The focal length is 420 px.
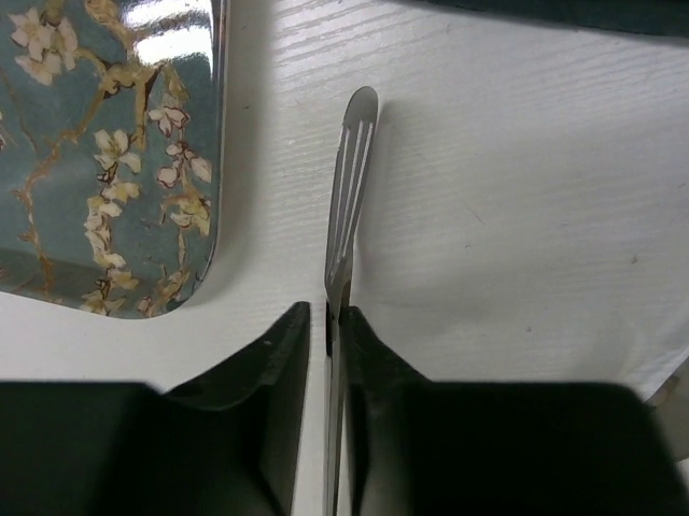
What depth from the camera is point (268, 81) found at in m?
0.14

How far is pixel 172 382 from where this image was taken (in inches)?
7.57

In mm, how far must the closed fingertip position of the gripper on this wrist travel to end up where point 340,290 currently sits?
10

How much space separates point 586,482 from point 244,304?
15.1cm

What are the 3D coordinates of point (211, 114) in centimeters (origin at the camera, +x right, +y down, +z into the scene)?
(-4.4, -5.1, 14.3)

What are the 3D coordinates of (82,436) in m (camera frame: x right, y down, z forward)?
(-0.019, 0.013, 0.031)

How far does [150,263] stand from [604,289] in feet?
0.55

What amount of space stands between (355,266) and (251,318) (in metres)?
0.05

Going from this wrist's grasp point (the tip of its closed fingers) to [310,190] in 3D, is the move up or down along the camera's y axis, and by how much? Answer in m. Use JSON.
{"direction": "up", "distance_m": 0.043}

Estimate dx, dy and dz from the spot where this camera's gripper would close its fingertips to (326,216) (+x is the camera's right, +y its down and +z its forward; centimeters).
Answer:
(0.1, -3.4, 0.0)

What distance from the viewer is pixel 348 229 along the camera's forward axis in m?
0.15

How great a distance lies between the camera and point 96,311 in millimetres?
162

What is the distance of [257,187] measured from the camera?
15.2 centimetres

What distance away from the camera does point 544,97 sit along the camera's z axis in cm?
12.4

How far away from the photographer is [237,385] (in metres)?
0.08

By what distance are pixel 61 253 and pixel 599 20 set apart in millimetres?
207

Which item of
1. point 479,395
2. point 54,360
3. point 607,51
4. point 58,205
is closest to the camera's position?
point 479,395

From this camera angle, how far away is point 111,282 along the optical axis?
171 millimetres

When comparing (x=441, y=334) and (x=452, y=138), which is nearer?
(x=452, y=138)

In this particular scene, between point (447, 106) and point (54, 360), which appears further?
point (54, 360)

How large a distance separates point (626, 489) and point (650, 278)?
0.13 meters

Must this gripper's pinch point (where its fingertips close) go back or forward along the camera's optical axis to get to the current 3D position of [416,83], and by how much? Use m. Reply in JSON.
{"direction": "back", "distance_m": 0.020}

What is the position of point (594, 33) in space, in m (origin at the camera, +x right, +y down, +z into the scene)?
(0.071, -0.064, 0.116)

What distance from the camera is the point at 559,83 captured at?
0.12m

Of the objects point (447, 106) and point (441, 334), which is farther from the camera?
point (441, 334)

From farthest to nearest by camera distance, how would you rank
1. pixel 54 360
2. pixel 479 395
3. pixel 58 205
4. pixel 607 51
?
pixel 54 360, pixel 58 205, pixel 607 51, pixel 479 395
